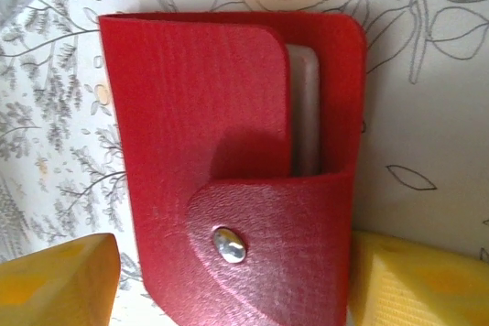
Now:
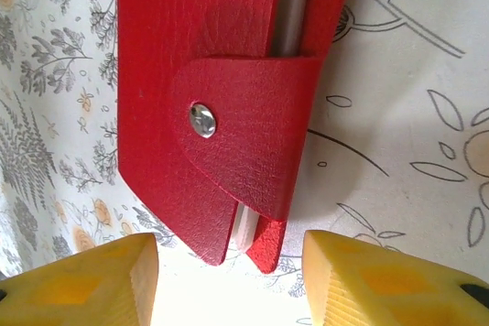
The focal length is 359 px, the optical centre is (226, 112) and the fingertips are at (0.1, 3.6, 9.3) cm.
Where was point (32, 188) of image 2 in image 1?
[12, 245]
